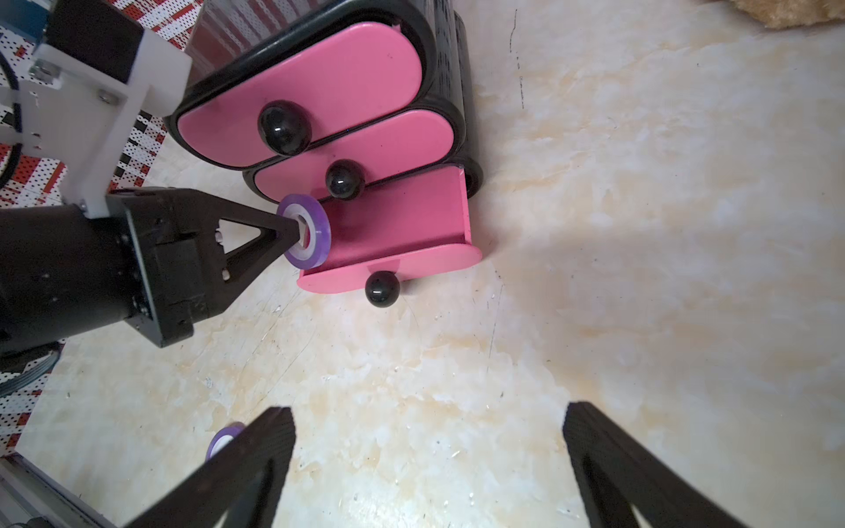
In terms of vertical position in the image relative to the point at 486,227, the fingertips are further down.
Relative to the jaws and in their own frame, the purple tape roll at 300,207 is 9.7 cm left, 2.0 cm up and 15.6 cm forward.
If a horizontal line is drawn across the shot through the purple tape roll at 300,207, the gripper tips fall below it.
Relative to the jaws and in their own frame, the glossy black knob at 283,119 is 8.7 cm left, 7.9 cm up and 13.1 cm forward.
